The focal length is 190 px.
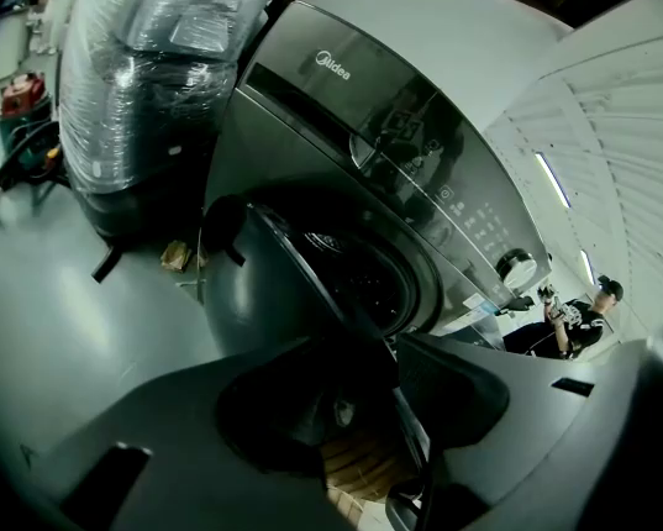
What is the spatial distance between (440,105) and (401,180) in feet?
0.292

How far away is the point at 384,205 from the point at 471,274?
0.581 ft

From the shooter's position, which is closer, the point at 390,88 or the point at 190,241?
the point at 390,88

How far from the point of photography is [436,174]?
16.6 centimetres

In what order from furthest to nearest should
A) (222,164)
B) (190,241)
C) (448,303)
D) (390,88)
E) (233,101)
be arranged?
(190,241)
(448,303)
(222,164)
(233,101)
(390,88)

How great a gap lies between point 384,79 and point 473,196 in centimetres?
16.1

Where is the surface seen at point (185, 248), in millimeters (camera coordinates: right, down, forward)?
(-603, -55, 682)

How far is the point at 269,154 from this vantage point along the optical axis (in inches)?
8.12

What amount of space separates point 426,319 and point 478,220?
0.229m

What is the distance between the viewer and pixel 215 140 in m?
0.218

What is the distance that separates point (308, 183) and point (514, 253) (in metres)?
0.311

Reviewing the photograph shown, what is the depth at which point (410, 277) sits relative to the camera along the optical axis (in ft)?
0.917

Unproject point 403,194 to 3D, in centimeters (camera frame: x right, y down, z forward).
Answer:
(8.0, -8.0, 19.0)

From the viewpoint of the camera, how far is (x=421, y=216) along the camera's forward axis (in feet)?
0.656

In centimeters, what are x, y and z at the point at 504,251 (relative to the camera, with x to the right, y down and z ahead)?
(24.5, -1.5, 19.9)

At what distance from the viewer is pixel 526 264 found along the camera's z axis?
19.1 centimetres

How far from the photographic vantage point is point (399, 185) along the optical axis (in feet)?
0.606

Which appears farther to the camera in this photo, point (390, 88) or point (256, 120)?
point (256, 120)

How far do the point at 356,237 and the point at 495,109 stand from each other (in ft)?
0.755

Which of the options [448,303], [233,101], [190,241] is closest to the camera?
[233,101]

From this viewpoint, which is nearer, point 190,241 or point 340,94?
point 340,94

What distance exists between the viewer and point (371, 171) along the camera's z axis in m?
0.184

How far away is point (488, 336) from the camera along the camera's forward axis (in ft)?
1.802
